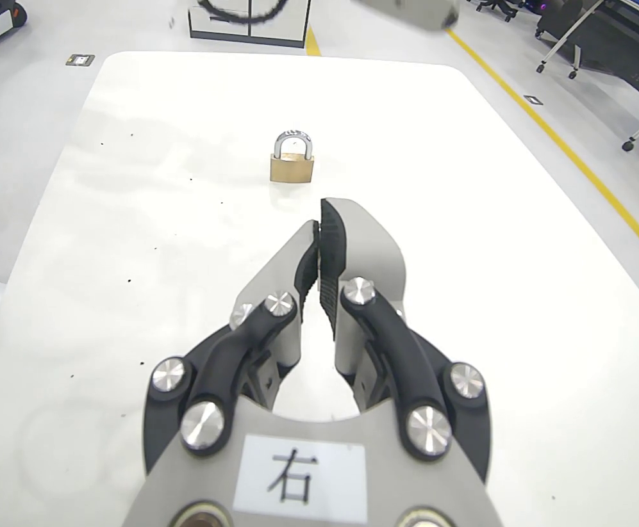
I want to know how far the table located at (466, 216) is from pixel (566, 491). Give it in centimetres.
24.4 cm
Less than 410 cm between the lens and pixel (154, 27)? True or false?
True
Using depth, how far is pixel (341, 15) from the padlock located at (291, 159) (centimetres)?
303.1 cm
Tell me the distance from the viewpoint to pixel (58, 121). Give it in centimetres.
116.9 cm
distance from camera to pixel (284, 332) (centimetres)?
8.7 cm
